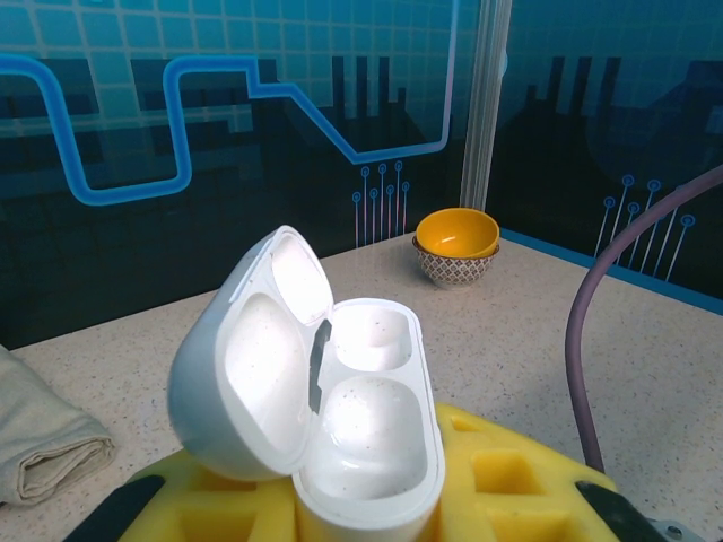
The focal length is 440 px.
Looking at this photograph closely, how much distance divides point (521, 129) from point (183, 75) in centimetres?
56.5

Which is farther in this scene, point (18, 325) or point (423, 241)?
point (423, 241)

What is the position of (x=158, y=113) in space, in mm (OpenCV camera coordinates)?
(-232, -180, 499)

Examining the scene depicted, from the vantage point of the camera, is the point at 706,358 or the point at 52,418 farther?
the point at 706,358

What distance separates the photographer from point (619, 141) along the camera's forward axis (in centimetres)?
66.2

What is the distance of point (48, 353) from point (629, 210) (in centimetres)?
80.5

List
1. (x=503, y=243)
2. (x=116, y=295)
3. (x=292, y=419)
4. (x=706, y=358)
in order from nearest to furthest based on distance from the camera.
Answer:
(x=292, y=419) → (x=706, y=358) → (x=116, y=295) → (x=503, y=243)

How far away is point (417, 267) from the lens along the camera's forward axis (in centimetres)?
68.1

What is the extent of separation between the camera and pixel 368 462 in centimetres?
6.4

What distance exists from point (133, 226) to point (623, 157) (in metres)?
0.695

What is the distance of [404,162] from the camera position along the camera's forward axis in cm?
76.2

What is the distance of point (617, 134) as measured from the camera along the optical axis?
0.661 meters

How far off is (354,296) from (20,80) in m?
0.424

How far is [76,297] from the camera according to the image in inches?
20.00

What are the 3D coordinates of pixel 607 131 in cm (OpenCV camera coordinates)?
(37.8, -21.4, 67.1)

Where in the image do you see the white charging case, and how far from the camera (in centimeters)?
[367, 440], 6.7 centimeters

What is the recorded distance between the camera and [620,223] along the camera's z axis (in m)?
0.691

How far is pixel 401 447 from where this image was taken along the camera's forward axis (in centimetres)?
6.5
